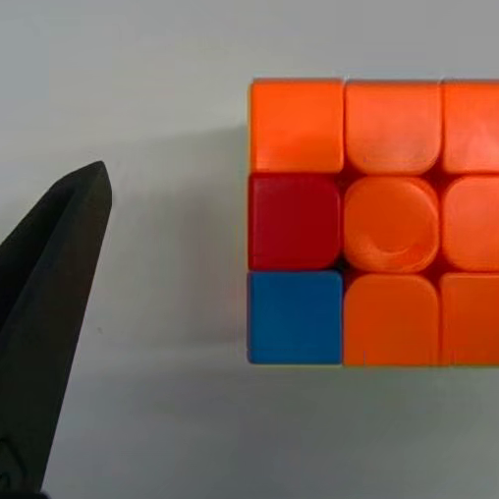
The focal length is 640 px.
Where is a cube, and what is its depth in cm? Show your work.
Location: (391, 220)
Edge pixels: (390, 366), (391, 80)
Apparent span = √((391 − 390)² + (366 − 80)²) = 286 px
True span ≈ 4.8 cm
Depth = focal length × true span / apparent span = 640 × 4.8 / 286 = 10.7 cm
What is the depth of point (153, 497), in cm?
18.4
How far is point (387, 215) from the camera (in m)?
0.107
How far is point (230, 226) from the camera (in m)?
0.187
